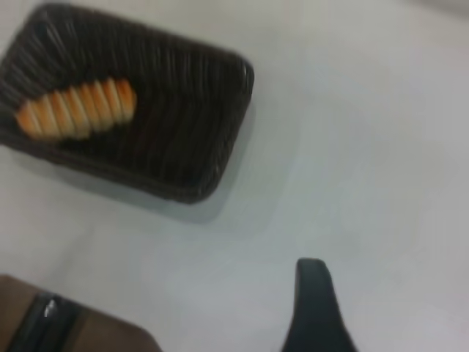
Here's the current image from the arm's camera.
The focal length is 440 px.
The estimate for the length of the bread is 14.7 centimeters.
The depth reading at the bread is 56.7 centimeters.
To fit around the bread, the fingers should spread 6.7 centimeters.
